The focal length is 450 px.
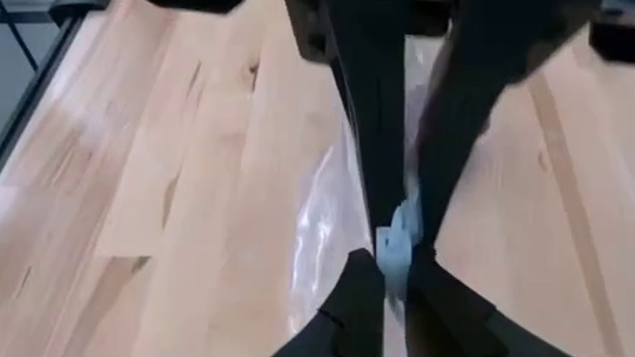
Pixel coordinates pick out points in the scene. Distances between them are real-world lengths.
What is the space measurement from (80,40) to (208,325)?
0.266 meters

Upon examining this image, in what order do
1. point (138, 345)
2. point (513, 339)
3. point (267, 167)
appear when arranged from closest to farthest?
point (513, 339), point (138, 345), point (267, 167)

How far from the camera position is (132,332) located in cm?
23.8

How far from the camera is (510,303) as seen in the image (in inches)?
8.72

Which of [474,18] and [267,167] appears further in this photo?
[267,167]

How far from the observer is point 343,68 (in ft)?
0.295

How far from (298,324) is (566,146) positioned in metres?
0.196

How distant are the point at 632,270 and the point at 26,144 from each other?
15.20 inches

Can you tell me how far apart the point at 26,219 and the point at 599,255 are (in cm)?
33.8

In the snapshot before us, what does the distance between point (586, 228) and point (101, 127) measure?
0.318 metres

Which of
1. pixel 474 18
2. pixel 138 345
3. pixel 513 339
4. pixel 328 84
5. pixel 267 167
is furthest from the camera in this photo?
pixel 328 84

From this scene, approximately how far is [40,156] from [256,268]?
0.176 m

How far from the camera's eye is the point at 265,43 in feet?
1.141

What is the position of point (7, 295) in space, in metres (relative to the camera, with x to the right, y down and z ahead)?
(-0.174, 0.066, 0.259)

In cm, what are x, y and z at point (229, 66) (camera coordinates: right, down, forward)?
(-6.4, -8.2, 33.8)

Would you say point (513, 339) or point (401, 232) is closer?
point (513, 339)

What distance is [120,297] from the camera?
250 millimetres

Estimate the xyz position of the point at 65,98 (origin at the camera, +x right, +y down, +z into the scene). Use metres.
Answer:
(-0.182, -0.058, 0.339)

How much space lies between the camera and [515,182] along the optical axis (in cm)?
26.0

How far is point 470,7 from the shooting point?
0.088 meters

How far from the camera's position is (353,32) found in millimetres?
89

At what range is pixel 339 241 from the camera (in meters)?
0.253
